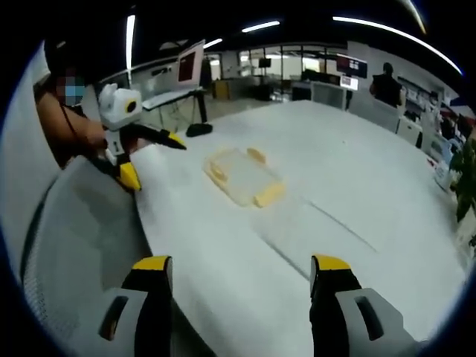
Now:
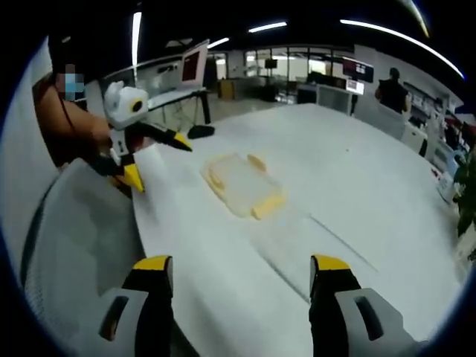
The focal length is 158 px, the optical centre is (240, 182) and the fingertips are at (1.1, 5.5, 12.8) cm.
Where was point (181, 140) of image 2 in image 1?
[175, 139]
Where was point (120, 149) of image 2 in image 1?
[116, 149]
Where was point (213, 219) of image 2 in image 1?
[215, 210]
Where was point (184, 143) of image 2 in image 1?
[178, 142]
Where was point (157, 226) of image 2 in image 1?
[154, 224]
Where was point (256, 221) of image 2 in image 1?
[258, 209]
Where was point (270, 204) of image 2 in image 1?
[271, 193]
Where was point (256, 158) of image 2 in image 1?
[256, 151]
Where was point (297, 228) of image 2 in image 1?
[298, 214]
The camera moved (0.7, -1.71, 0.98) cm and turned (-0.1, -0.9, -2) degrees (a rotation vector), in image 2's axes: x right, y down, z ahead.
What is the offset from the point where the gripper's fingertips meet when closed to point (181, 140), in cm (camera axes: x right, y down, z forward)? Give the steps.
Match in image 1: (175, 139)
Lens distortion: small
With the camera's turn undone = (175, 139) rotated by (0.1, 0.9, 2) degrees = (179, 137)
Parallax in y = 137 − 140 = -3 px, too small to triangulate
Depth by eye ≈ 29.8 cm
Right of the camera ≈ -12.1 cm
Down from the camera ≈ -8.7 cm
Offset = (right, down, depth) − fingertips = (-12.1, -8.7, 29.8) − (1.1, 5.5, 12.8) = (-13.2, -14.2, 17.0) cm
Between the fingers? no
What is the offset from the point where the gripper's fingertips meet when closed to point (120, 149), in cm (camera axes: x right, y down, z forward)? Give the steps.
Match in image 1: (116, 149)
Lens distortion: too large to triangulate
Depth by eye ≈ 20.7 cm
Right of the camera ≈ -20.3 cm
Down from the camera ≈ -5.6 cm
Offset = (right, down, depth) − fingertips = (-20.3, -5.6, 20.7) − (1.1, 5.5, 12.8) = (-21.4, -11.1, 7.9) cm
Between the fingers? no
